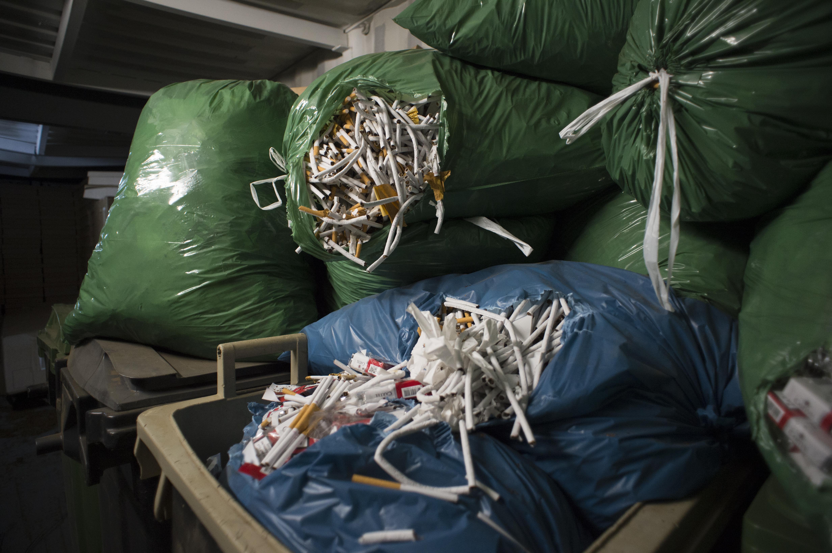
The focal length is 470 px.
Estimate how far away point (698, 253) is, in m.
0.775
